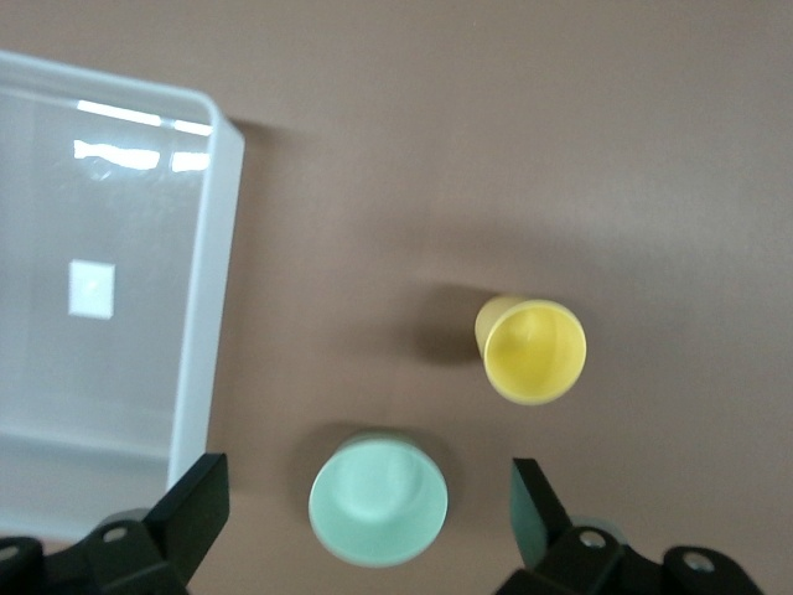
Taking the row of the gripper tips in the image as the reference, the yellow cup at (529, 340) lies above it.
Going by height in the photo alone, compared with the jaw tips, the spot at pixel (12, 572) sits lower.
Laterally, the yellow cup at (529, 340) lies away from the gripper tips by 12.1 cm to the right.
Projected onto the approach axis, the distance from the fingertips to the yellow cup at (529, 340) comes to 25.1 cm.
